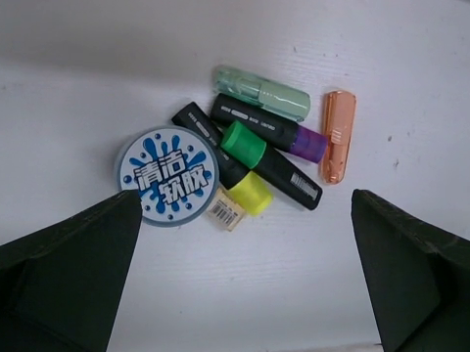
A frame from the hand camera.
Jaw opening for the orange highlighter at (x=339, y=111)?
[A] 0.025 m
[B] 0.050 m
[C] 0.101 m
[A]
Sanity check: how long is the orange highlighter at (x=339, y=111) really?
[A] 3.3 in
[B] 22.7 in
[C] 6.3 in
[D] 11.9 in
[A]
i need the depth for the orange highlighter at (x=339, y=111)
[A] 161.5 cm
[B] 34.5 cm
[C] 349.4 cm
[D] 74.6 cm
[B]
